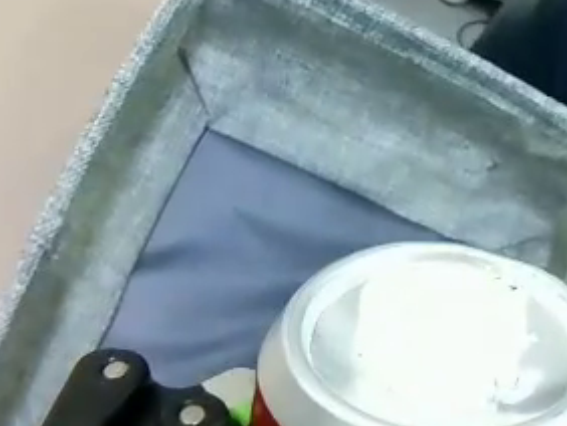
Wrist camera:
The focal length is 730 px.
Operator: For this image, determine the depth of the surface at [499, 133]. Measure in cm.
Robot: 34.2 centimeters
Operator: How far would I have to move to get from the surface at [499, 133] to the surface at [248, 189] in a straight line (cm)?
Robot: 12.8 centimeters
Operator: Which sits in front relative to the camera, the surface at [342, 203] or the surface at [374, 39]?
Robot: The surface at [374, 39]
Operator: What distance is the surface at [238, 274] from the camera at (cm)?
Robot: 35.2 centimeters
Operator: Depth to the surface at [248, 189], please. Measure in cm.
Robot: 36.7 centimeters
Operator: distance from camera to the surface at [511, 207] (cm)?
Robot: 37.3 centimeters
